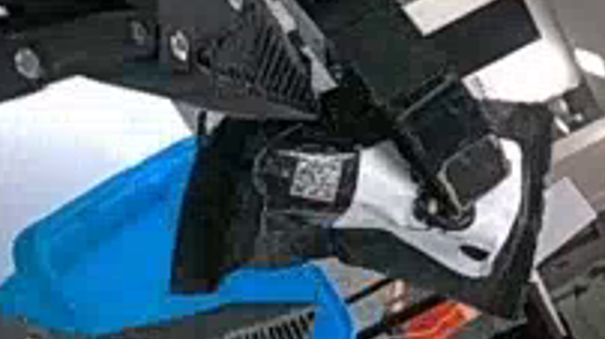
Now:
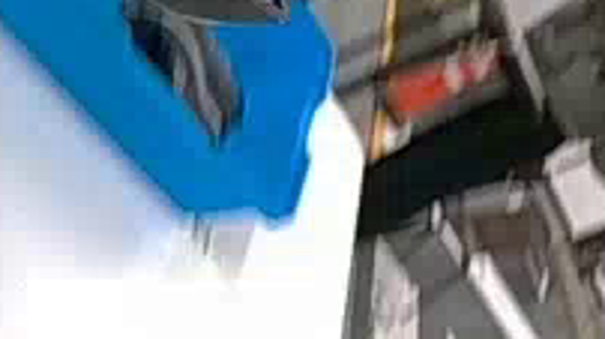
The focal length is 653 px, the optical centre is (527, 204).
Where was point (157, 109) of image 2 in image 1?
out of view
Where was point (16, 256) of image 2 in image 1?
out of view
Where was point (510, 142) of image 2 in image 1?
out of view
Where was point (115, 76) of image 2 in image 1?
out of view
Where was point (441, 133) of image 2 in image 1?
out of view
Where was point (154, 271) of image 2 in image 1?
out of view
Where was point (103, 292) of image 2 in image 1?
out of view
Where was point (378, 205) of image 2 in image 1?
out of view
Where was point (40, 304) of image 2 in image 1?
out of view
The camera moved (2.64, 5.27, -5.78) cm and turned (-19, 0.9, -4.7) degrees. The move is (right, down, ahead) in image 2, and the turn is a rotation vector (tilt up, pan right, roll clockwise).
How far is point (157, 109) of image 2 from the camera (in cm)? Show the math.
Same point in image 1: out of view, so can't triangulate
Estimated depth ≈ 40.8 cm
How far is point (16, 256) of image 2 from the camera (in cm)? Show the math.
Same point in image 1: out of view, so can't triangulate
Estimated depth ≈ 33.5 cm
